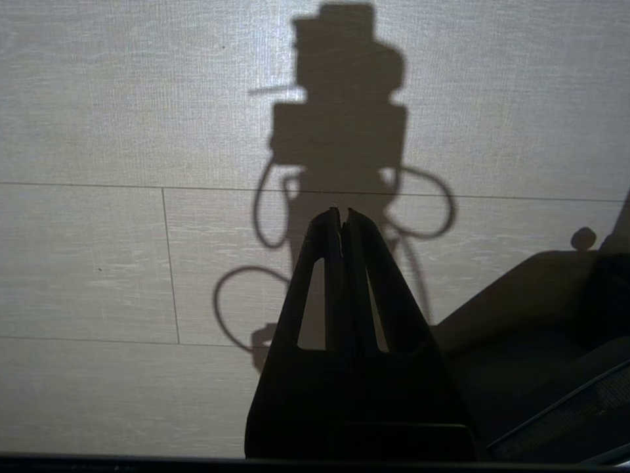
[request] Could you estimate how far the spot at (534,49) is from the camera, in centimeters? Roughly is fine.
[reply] 39
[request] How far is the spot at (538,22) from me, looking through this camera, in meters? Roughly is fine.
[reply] 0.38
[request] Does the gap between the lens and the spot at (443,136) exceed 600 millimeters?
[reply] No.
